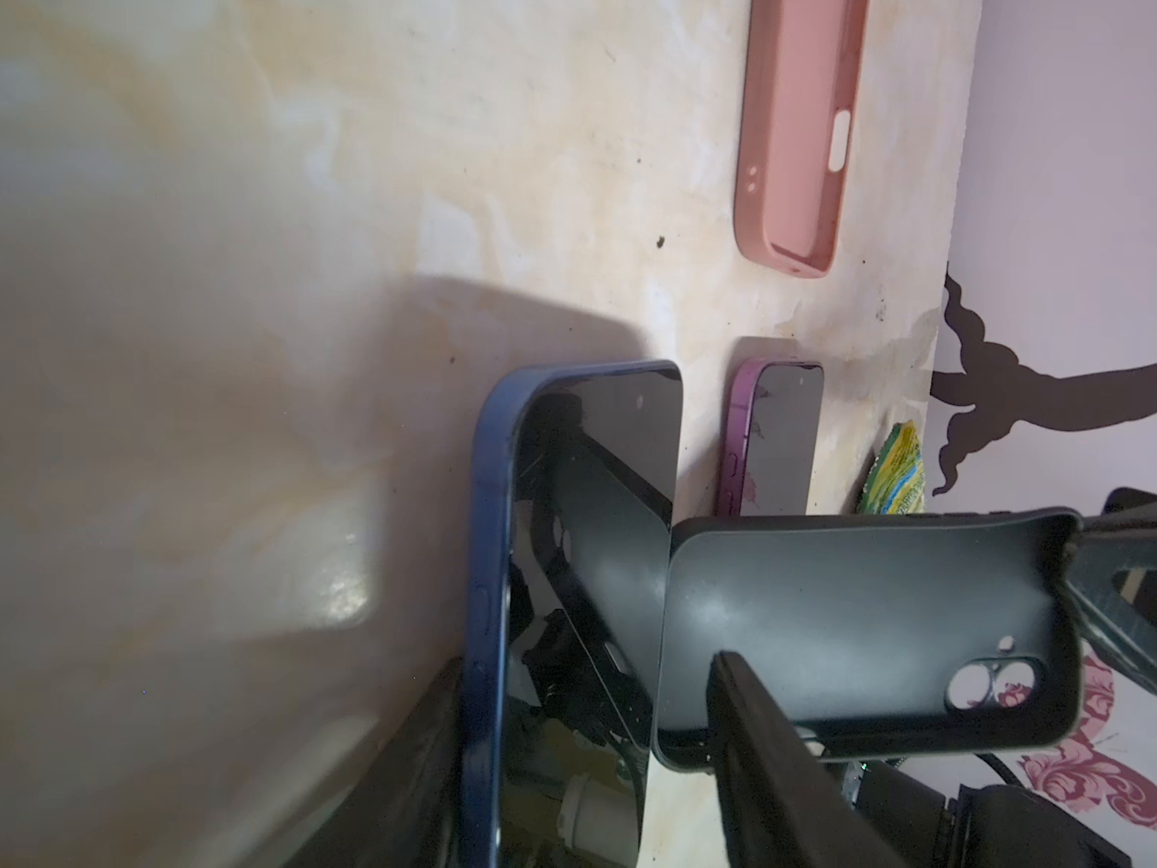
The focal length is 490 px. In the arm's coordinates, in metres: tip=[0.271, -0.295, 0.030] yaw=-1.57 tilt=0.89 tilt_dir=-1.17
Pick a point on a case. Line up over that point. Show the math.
Case: at (870, 634)
Going straight down, the gripper lands at: (568, 680)
Offset right in the picture ≈ 0.113 m
Offset up in the picture ≈ -0.032 m, after correcting for the viewing angle (in raw pixels, the point is above the landing spot)
Picture right, in the arm's axes = (cos(yaw), sin(yaw)) = (cos(-1.57), sin(-1.57)) = (0.001, -1.000)
Picture up, in the arm's axes = (-sin(yaw), cos(yaw)) = (1.000, 0.001)
Move = offset right × picture right + offset up × picture up = 0.113 × (0.001, -1.000) + (-0.032) × (1.000, 0.001) = (-0.032, -0.113) m
New position = tip + move = (0.271, -0.295) + (-0.032, -0.113) = (0.239, -0.408) m
Distance to move = √((-0.032)² + (-0.113)²) = 0.117 m
Lined up before moving (within 0.02 m)? 0.117 ≥ 0.02, so no
